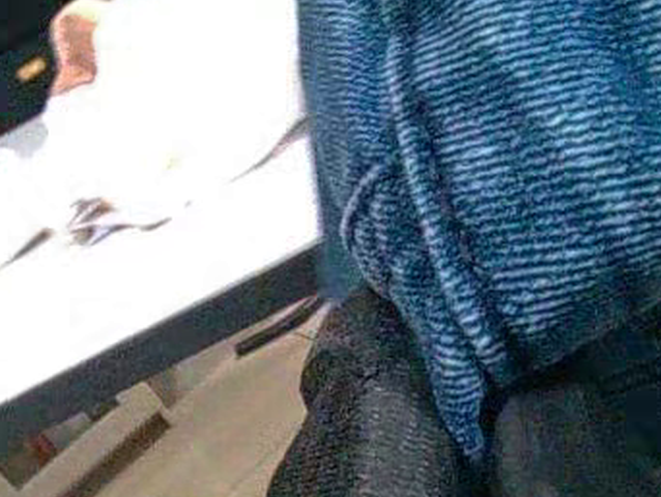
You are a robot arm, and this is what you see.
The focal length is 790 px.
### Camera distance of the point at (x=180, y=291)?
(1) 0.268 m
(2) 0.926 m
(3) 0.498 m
1

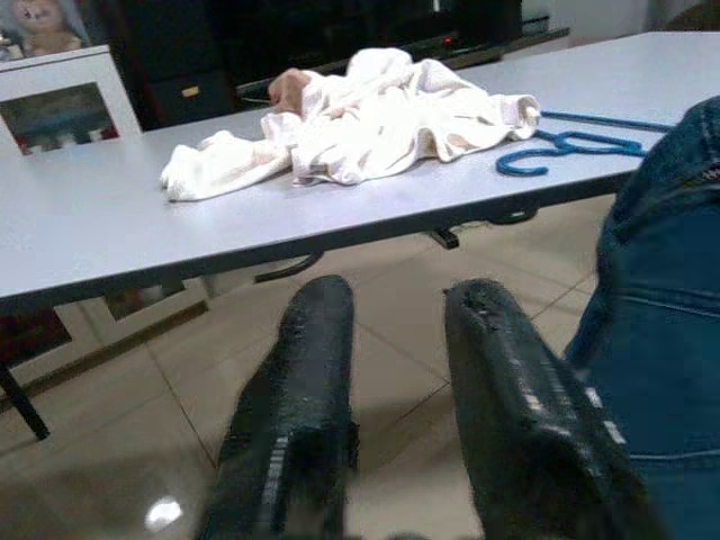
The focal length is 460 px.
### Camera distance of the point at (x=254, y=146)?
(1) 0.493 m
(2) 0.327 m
1

